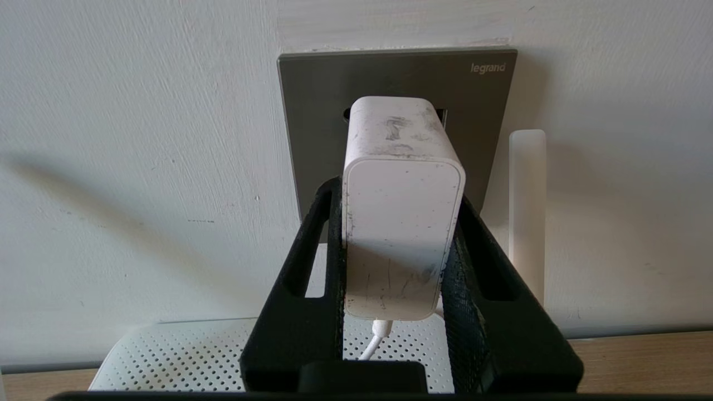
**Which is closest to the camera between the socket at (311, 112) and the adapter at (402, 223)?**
adapter

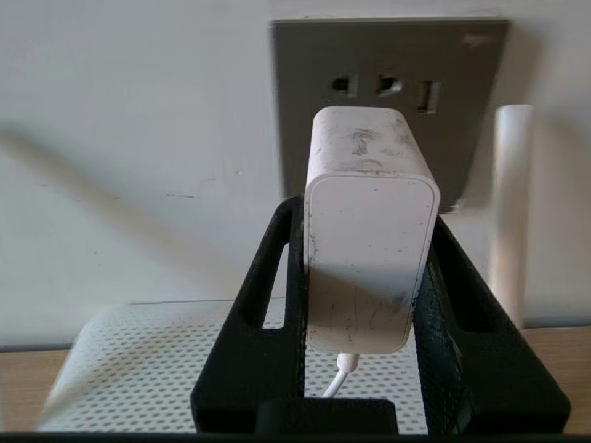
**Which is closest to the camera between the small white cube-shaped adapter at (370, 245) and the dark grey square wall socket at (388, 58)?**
small white cube-shaped adapter

